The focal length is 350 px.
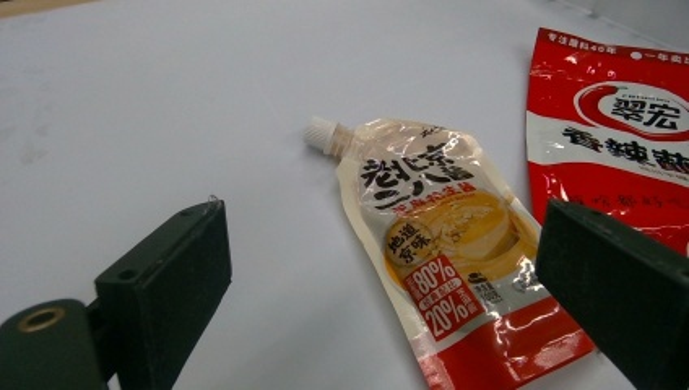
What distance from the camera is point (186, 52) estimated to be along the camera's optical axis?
276 millimetres

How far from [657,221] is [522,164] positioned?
7.2 centimetres

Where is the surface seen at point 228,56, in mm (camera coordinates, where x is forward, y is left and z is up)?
(277, 92, 110)

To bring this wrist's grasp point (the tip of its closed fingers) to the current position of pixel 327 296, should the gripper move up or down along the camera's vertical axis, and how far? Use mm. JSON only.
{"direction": "down", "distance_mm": 38}

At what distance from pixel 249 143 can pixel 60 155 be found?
10.6 centimetres

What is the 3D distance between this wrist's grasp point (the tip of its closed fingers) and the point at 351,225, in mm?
71

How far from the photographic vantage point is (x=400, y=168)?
0.678 feet

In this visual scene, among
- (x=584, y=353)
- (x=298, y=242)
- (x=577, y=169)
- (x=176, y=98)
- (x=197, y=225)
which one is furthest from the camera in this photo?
(x=176, y=98)

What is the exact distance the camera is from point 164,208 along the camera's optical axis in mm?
183

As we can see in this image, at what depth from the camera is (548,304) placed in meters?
0.14

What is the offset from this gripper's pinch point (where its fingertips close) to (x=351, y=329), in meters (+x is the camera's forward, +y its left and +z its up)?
(0.038, 0.007, -0.050)

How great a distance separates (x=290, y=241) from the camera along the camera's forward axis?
176mm

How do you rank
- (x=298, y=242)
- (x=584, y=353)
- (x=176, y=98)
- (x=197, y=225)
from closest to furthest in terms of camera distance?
(x=197, y=225), (x=584, y=353), (x=298, y=242), (x=176, y=98)

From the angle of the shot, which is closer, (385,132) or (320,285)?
(320,285)

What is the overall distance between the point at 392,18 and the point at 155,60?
21.4 cm

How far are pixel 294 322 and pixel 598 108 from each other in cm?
26.4

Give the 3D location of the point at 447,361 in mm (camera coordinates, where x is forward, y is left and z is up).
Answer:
(137, -40, -65)

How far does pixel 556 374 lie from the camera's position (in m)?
0.14

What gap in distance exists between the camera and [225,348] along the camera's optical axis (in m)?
0.14

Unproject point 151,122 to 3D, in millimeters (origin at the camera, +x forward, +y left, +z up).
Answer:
(223, 123, 46)

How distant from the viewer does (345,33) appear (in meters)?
0.31

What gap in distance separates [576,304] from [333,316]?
0.10 metres

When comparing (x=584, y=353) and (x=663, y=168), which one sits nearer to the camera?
(x=584, y=353)

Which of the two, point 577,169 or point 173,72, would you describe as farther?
point 173,72

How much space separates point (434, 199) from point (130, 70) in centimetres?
23.6

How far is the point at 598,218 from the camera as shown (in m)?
0.08

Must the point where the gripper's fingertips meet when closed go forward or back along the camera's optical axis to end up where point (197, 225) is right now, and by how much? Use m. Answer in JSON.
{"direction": "back", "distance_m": 0.034}
